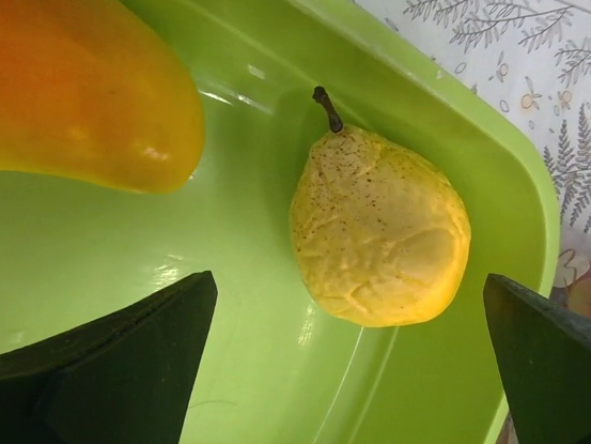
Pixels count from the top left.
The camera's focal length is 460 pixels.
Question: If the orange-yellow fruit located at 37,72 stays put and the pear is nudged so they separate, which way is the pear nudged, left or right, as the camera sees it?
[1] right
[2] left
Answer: 1

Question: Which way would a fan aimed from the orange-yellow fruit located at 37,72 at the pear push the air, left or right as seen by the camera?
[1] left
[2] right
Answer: 2

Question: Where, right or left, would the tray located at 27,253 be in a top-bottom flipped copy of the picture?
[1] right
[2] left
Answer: 2

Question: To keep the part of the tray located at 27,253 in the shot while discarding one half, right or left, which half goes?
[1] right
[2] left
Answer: 1

